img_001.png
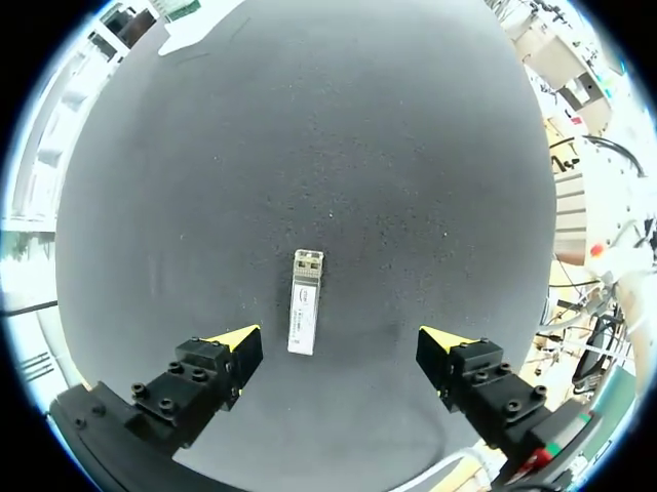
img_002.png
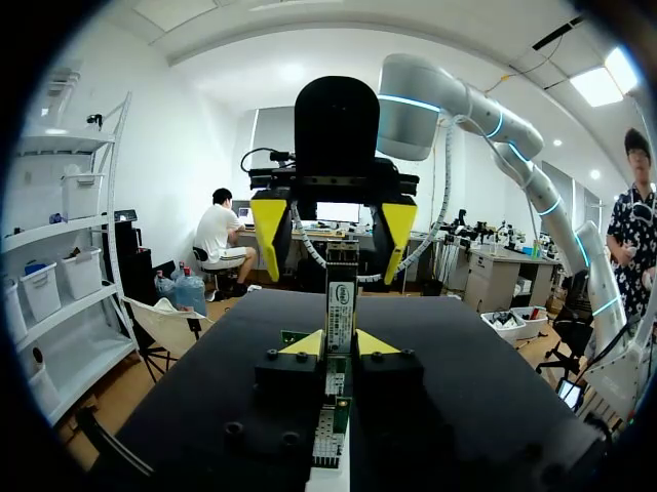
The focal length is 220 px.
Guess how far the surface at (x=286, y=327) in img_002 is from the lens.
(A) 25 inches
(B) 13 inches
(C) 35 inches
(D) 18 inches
(D)
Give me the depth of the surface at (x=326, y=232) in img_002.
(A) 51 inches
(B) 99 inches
(B)
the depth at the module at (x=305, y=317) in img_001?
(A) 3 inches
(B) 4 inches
(B)
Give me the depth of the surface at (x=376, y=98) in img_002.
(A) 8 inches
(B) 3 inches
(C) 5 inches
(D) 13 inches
(C)
